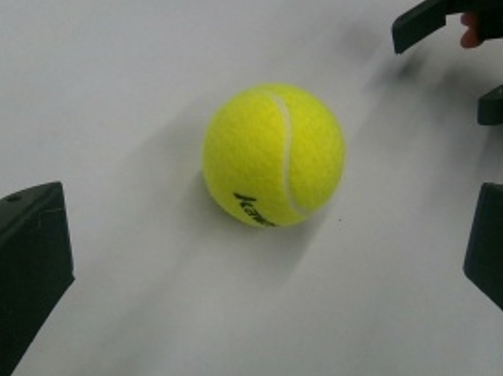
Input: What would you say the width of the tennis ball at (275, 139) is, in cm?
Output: 6.1 cm
